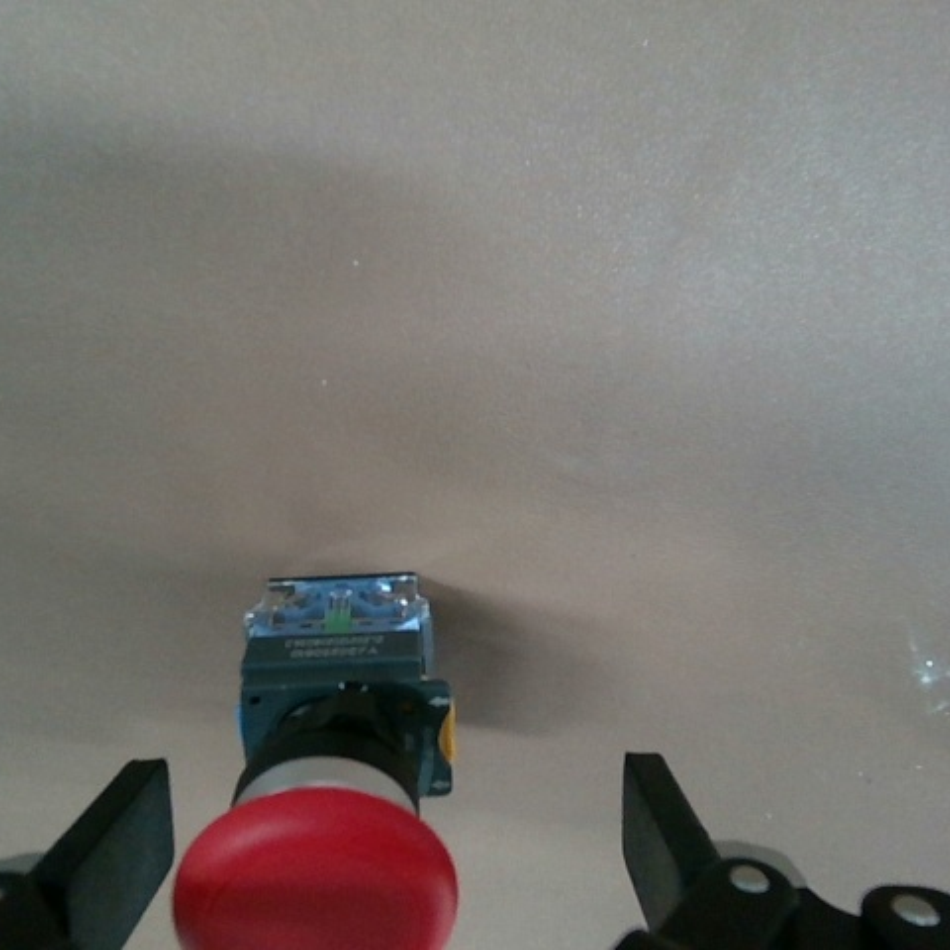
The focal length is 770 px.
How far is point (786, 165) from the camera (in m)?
0.145
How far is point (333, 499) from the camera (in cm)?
16.2
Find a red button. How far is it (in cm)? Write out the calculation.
Location: (313, 881)
Edge pixels: (179, 867), (454, 867)
Apparent size = 454 - 179 = 275 px
Actual size ≈ 3.7 cm
Depth = focal length · actual size / apparent size = 770 · 3.7 / 275 = 10.4 cm
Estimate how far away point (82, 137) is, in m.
0.135
